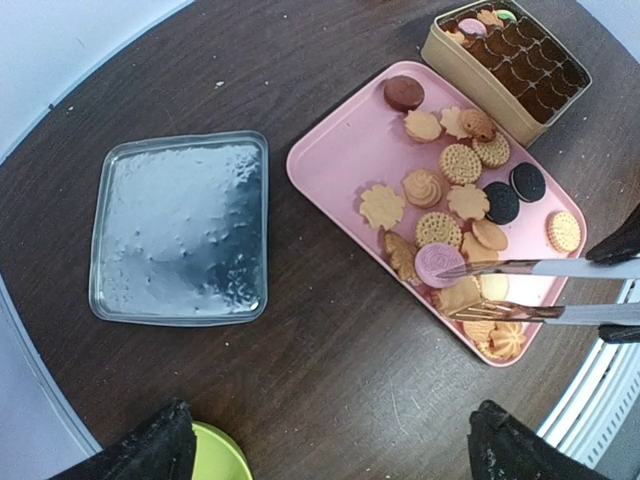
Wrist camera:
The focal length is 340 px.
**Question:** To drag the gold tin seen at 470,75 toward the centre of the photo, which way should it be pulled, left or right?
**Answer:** left

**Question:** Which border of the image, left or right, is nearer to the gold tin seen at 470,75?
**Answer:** right

